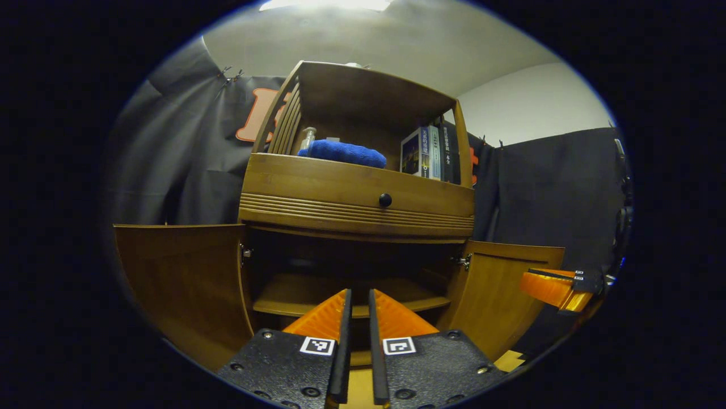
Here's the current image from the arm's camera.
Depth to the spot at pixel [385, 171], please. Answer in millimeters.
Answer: Approx. 346 millimeters
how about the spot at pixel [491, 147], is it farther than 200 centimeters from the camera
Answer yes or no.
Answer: No
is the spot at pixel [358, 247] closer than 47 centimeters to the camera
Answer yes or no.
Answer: No
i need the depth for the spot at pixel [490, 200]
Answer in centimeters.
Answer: Approx. 94.7 centimeters
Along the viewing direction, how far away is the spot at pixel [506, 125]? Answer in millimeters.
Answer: Approx. 948 millimeters
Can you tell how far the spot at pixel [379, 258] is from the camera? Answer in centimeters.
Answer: Approx. 68.2 centimeters
